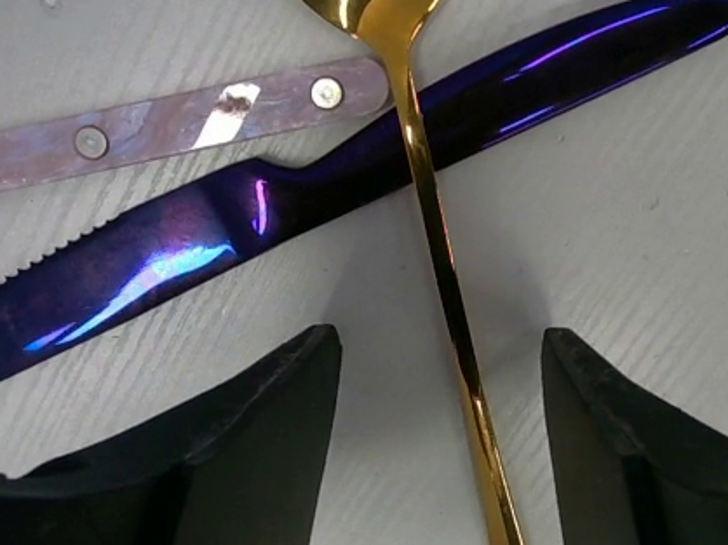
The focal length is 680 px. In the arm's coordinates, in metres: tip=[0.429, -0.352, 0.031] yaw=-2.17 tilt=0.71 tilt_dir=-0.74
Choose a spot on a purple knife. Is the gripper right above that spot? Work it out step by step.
Purple knife: pixel (263, 228)
Going straight down, the gripper lands at: (439, 337)
Gap right in the picture ≈ -0.036 m
Gap up in the picture ≈ 0.025 m
Picture right, in the arm's axes = (cos(yaw), sin(yaw)) = (cos(-2.17), sin(-2.17)) = (-0.564, -0.826)
Picture up, in the arm's axes = (-sin(yaw), cos(yaw)) = (0.826, -0.564)
Move = gap right * picture right + gap up * picture up = -0.036 * (-0.564, -0.826) + 0.025 * (0.826, -0.564) = (0.041, 0.016) m
Target = tip + move = (0.429, -0.352) + (0.041, 0.016) = (0.470, -0.336) m
Distance to move = sqrt(0.041^2 + 0.016^2) = 0.044 m
Lined up (within 0.02 m)? 0.044 >= 0.02, so no
